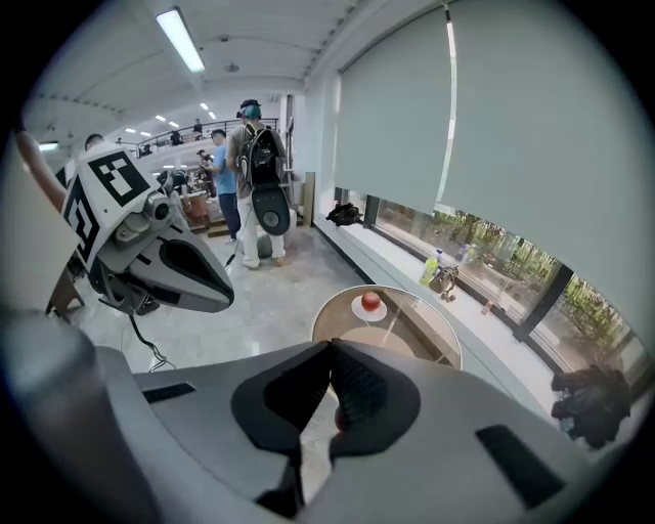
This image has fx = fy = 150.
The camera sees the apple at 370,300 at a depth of sixty-five centimetres.
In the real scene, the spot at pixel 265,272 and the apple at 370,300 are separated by one hundred forty-seven centimetres, point to point.
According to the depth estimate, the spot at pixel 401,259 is one hundred thirty centimetres from the camera.
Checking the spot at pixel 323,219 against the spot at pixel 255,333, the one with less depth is the spot at pixel 255,333.
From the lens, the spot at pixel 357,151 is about one hundred seventy centimetres away.
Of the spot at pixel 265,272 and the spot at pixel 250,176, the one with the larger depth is the spot at pixel 265,272.
